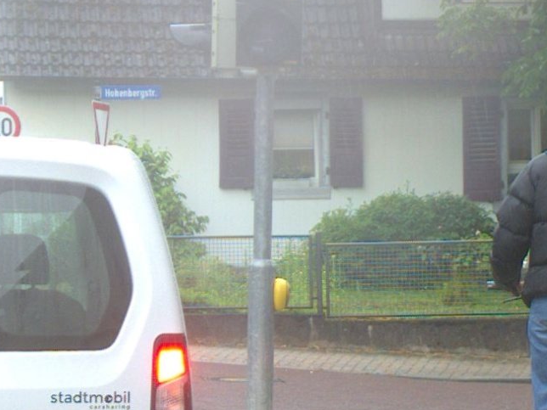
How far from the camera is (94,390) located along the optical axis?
881 centimetres

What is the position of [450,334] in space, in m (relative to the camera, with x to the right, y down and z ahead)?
(1.89, 1.37, 31.15)

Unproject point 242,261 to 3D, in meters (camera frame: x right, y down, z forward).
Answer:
(-0.38, 0.69, 35.67)

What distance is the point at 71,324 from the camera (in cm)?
884

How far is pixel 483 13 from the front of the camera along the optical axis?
40070 mm

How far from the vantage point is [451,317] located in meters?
31.3

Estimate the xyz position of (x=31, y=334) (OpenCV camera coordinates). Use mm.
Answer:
(-732, 389, 8796)

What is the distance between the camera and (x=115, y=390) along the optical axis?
29.0 ft

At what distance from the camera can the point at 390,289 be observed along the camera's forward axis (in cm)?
3793

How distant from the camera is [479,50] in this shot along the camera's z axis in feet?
137

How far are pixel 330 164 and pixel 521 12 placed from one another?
3.89 m

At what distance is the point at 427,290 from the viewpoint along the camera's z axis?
3781 cm

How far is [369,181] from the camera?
1634 inches
